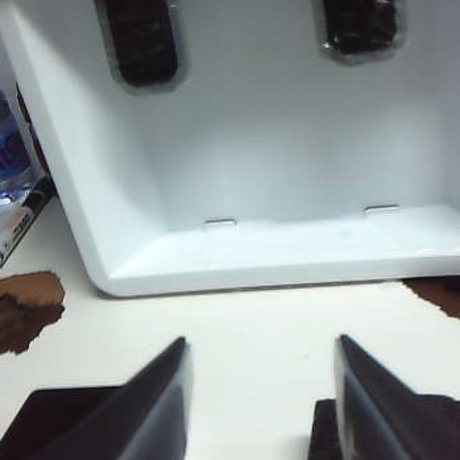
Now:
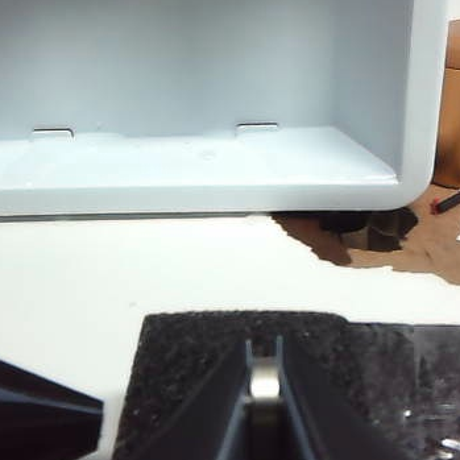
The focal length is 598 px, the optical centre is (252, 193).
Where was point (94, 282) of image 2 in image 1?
[273, 340]
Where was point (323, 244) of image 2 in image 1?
[449, 303]
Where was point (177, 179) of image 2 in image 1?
[324, 256]
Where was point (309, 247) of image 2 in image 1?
[437, 306]
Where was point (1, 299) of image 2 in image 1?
[208, 355]
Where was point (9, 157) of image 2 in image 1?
[190, 244]
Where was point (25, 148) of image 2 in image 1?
[200, 236]
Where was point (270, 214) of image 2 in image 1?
[401, 280]
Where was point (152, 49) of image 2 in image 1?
[298, 158]
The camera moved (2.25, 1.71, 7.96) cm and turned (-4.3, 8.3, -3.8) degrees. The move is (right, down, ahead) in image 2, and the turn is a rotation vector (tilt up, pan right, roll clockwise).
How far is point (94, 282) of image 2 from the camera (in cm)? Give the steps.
In image 1: (273, 340)
Lens distortion: small
Corrected for the turn = (273, 340) rotated by (4.3, -8.3, 3.8) degrees = (178, 292)
Shift in x = 178 - 94 = 84 px
Pixels from centre = 178 - 252 = -74 px
Depth = (focal length * move right - pixels from centre * move ahead) / shift = (598 * 2.25 - (-74) * 7.96) / 84 = (1345.5 - (-589.04)) / 84 = 1934.54 / 84 = 23.0 cm
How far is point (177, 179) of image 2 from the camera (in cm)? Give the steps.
In image 1: (324, 256)
Lens distortion: small
Corrected for the turn = (324, 256) rotated by (4.3, -8.3, 3.8) degrees = (234, 212)
Shift in x = 234 - 177 = 57 px
Pixels from centre = 234 - 252 = -18 px
Depth = (focal length * move right - pixels from centre * move ahead) / shift = (598 * 2.25 - (-18) * 7.96) / 57 = (1345.5 - (-143.28)) / 57 = 1488.78 / 57 = 26.1 cm
